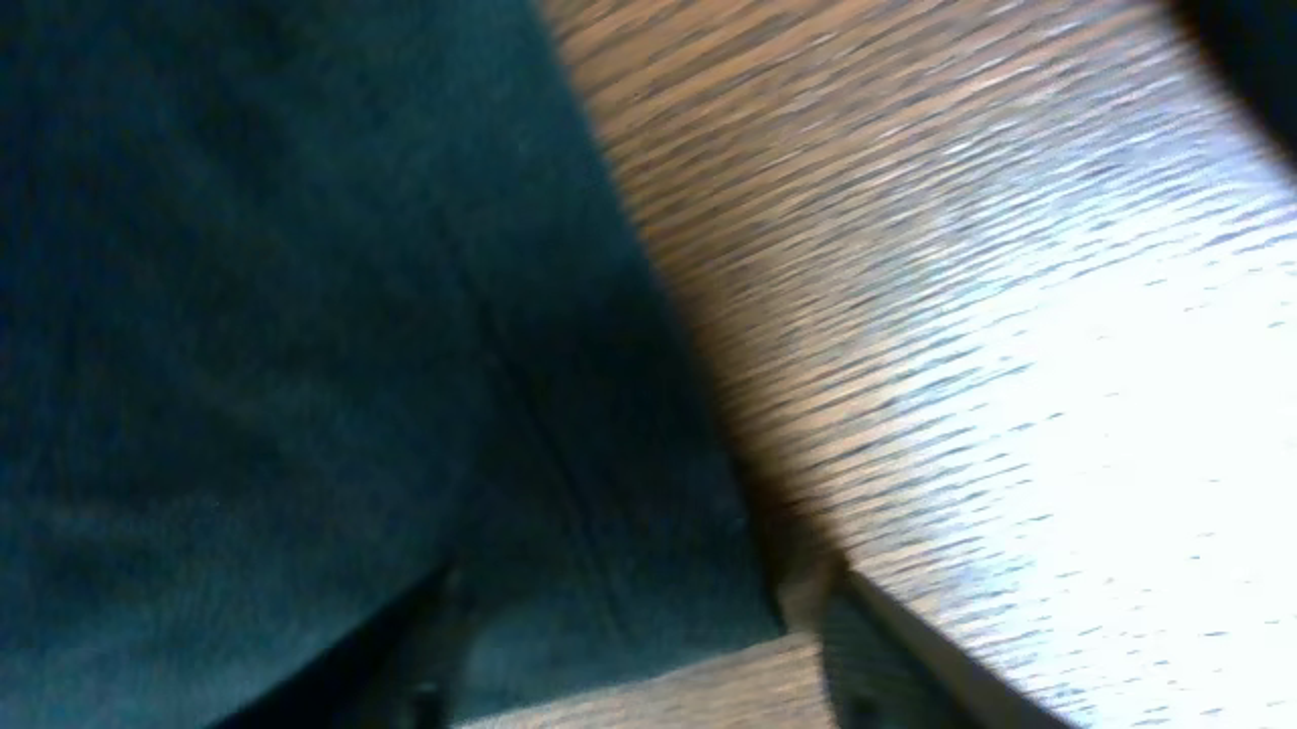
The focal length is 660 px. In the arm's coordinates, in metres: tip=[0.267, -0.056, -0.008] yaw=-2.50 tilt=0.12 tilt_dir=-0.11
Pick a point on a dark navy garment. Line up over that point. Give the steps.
Dark navy garment: at (349, 387)
Spot straight below the gripper: (642, 600)
Gap right in the picture ≈ -0.040 m
Gap up in the picture ≈ 0.032 m
Picture right, in the arm's axes = (cos(yaw), sin(yaw)) = (cos(-2.50), sin(-2.50)) = (-0.801, -0.598)
Picture up, in the arm's axes = (-sin(yaw), cos(yaw)) = (0.598, -0.801)
Move = gap right × picture right + gap up × picture up = -0.040 × (-0.801, -0.598) + 0.032 × (0.598, -0.801) = (0.051, -0.002) m
Goal = tip + move = (0.267, -0.056) + (0.051, -0.002) = (0.318, -0.058) m
Distance to move = √(0.051² + (-0.002)²) = 0.051 m
Lined up before the move (within 0.02 m)? 0.051 ≥ 0.02, so no
